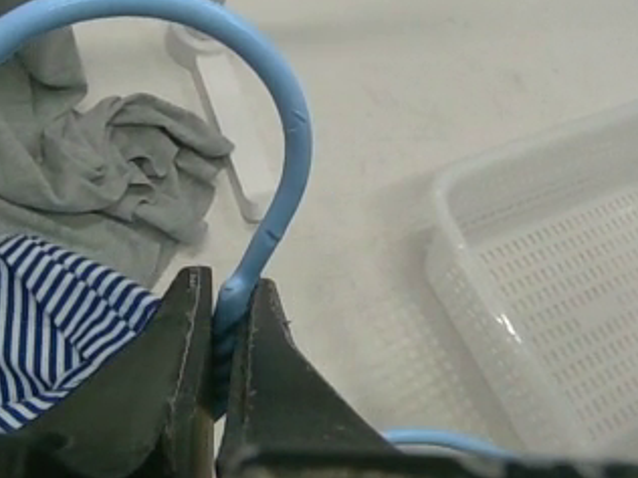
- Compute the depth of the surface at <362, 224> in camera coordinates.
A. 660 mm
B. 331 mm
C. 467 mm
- A. 660 mm
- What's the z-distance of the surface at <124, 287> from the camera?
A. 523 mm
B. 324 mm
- A. 523 mm
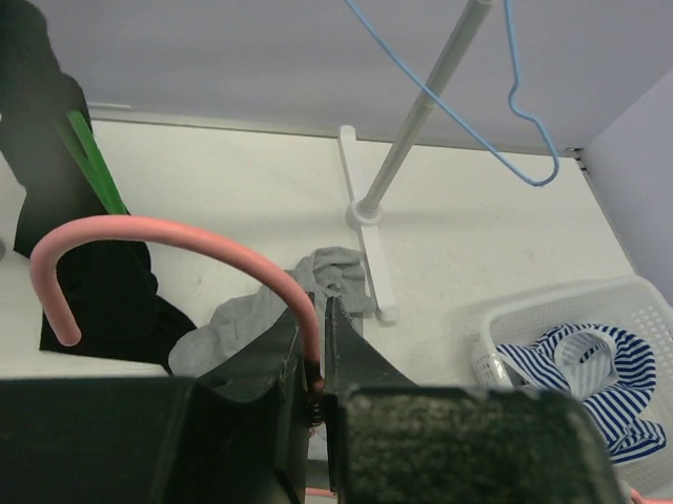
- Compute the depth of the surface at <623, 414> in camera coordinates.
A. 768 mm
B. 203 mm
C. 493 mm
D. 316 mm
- C. 493 mm
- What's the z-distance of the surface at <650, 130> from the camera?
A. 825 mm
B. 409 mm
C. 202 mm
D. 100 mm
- A. 825 mm
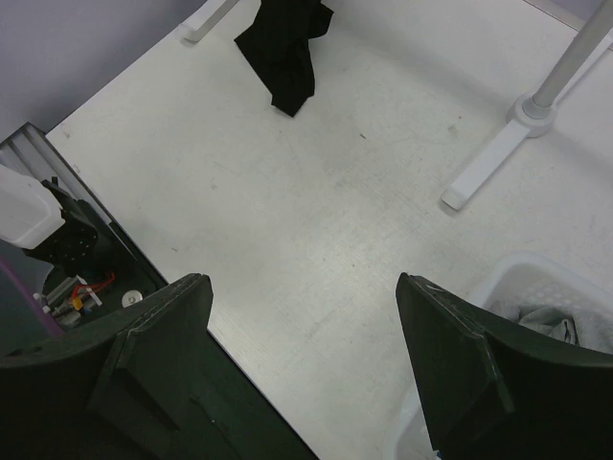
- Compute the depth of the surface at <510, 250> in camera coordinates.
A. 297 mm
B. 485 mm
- B. 485 mm
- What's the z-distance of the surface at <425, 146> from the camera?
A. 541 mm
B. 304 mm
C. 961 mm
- A. 541 mm
